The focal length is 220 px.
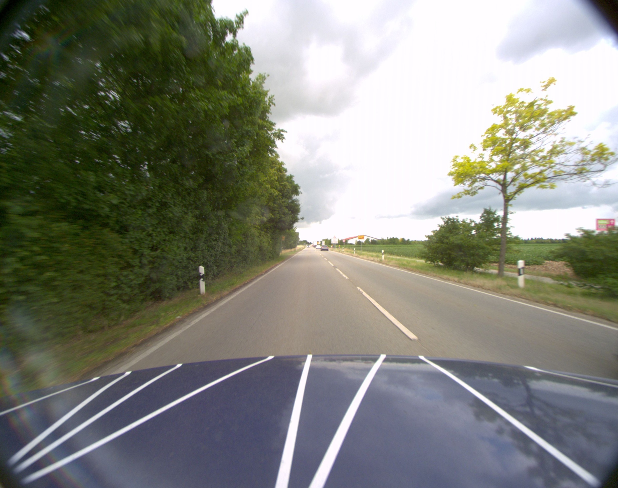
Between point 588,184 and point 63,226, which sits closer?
point 63,226

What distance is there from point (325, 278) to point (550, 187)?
8993 mm

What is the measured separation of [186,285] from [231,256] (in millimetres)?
3510

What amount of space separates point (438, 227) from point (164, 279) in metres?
11.6

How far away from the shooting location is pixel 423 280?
10.0m

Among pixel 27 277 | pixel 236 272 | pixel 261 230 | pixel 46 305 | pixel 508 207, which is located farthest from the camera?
pixel 261 230

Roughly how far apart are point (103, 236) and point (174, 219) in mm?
1644

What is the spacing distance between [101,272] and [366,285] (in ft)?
25.7

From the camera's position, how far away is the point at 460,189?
9.04m

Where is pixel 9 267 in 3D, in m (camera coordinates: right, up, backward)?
(-3.93, -0.28, -2.84)

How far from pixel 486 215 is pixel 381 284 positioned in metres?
6.10

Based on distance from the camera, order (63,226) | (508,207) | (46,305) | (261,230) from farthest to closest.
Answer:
(261,230)
(508,207)
(63,226)
(46,305)

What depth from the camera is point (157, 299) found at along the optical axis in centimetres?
609

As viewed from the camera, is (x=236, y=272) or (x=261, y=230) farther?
(x=261, y=230)

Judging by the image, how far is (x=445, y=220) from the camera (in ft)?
35.9

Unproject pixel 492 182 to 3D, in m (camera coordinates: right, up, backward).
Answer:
(7.55, 2.66, -9.00)

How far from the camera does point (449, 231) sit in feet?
35.5

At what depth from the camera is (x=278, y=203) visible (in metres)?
18.4

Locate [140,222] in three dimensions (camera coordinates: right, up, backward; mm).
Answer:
(-3914, 545, -4992)

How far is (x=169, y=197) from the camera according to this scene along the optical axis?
18.7ft

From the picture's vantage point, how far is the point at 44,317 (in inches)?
136

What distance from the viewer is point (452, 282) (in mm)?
9035

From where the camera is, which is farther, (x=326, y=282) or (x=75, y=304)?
(x=326, y=282)
